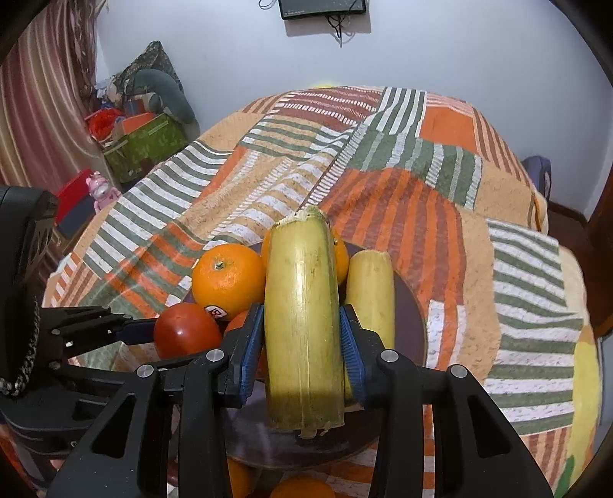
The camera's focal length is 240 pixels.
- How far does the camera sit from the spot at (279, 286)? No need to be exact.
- It's roughly 114 mm from the lens.
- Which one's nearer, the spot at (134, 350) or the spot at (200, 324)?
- The spot at (200, 324), by the look of it.
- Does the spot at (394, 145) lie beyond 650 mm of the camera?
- No.
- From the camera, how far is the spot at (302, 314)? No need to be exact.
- Somewhere near 104 mm.
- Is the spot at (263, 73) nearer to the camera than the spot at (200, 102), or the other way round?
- Looks like the spot at (263, 73).
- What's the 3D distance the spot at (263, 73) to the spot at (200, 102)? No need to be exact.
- Roughly 466 mm in a straight line.
